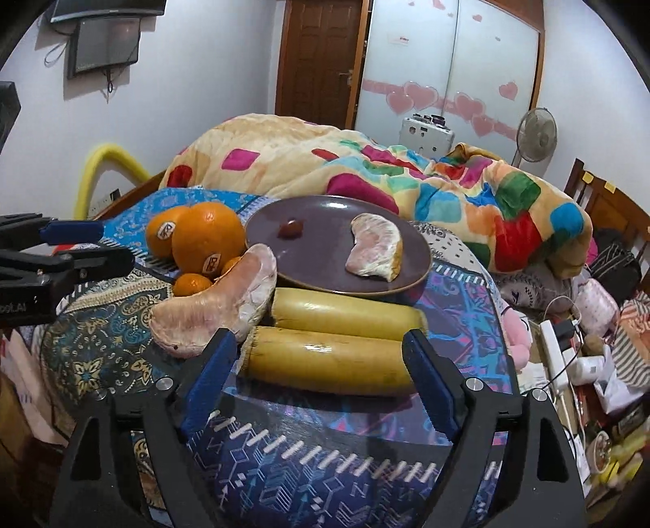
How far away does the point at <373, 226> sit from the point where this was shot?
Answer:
268 mm
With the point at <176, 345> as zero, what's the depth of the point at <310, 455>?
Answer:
-26 mm
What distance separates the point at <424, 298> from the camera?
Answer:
219 mm
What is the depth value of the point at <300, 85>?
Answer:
2148 mm
